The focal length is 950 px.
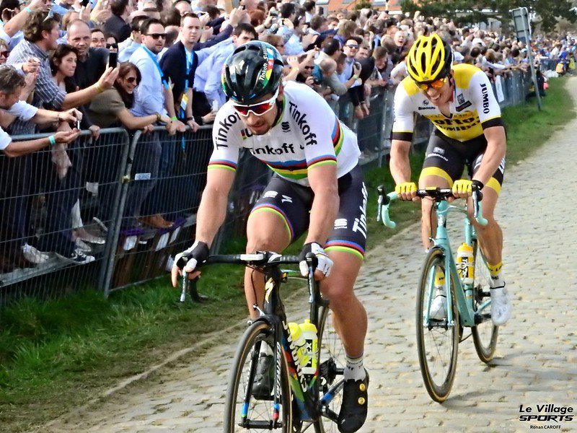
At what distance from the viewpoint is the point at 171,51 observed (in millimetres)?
9891

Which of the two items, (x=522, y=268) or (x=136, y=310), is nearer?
(x=136, y=310)

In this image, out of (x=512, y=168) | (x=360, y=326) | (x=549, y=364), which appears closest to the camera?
(x=360, y=326)

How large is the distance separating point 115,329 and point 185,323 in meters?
0.63

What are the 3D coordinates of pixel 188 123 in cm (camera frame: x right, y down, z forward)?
(-98, -91, 930)

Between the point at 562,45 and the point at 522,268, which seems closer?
the point at 522,268

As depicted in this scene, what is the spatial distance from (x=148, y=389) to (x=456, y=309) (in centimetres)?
219

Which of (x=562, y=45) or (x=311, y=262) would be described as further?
(x=562, y=45)

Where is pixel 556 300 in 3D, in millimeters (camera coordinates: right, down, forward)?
(2390, 750, 8484)

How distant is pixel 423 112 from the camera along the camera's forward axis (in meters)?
7.21

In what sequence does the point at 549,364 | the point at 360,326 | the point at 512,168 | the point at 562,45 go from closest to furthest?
1. the point at 360,326
2. the point at 549,364
3. the point at 512,168
4. the point at 562,45

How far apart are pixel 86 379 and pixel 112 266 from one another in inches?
68.4

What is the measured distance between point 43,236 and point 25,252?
0.22 metres

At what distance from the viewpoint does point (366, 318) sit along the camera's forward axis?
546cm

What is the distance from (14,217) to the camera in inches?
278

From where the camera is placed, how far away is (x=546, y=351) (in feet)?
23.0

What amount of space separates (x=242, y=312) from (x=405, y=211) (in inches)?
231

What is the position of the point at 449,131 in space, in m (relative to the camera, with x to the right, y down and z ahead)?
(1.25, -0.66, 7.35)

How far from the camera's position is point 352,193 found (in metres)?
5.57

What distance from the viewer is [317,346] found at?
5016mm

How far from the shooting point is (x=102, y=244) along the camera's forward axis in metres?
8.22

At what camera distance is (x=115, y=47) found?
931 cm

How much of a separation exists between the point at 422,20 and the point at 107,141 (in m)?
18.3
